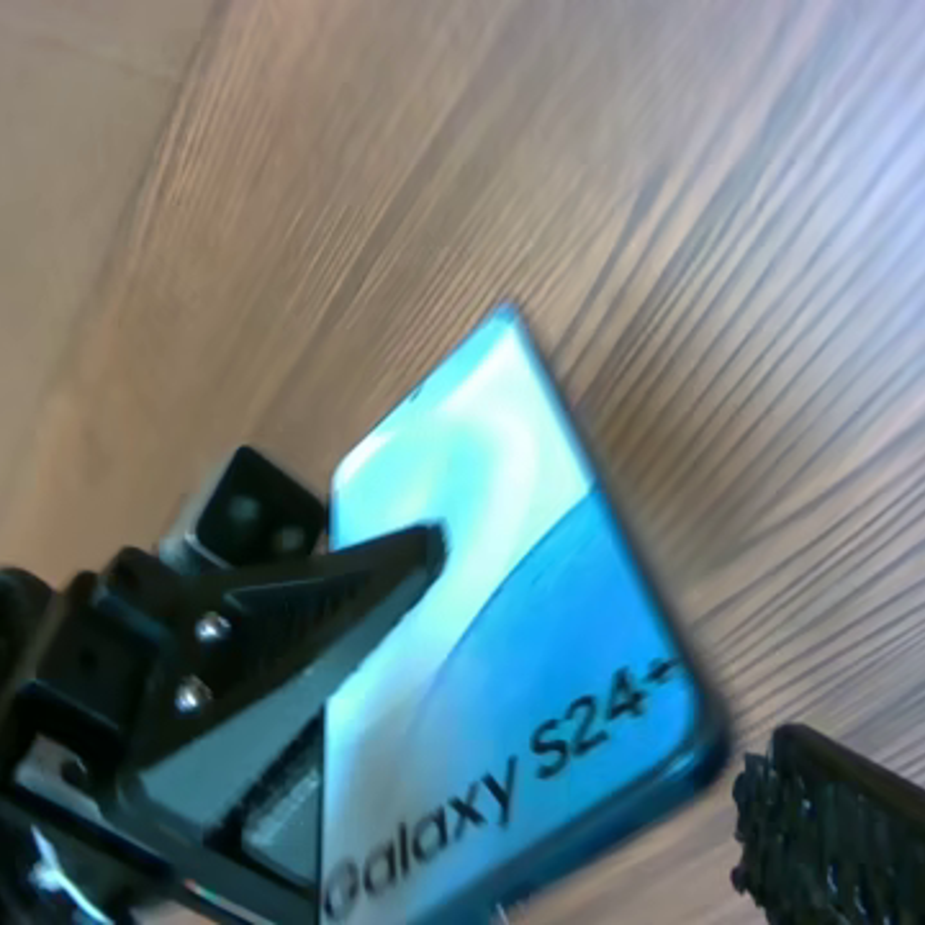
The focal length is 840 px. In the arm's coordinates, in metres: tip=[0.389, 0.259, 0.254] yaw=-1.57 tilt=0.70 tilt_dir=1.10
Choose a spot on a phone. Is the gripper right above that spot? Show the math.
Phone: at (528, 728)
Spot straight below the gripper: (558, 634)
Error right in the image ≈ -0.001 m
Error up in the image ≈ -0.013 m
Image right, in the arm's axes = (cos(yaw), sin(yaw)) = (cos(-1.57), sin(-1.57)) = (0.001, -1.000)
Image up, in the arm's axes = (-sin(yaw), cos(yaw)) = (1.000, 0.001)
Move = error right × image right + error up × image up = -0.001 × (0.001, -1.000) + (-0.013) × (1.000, 0.001) = (-0.013, 0.001) m
Target = tip + move = (0.389, 0.259) + (-0.013, 0.001) = (0.376, 0.260) m
Length of the move = √((-0.013)² + 0.001²) = 0.013 m
Lined up (within 0.02 m)? 0.013 < 0.02, so yes
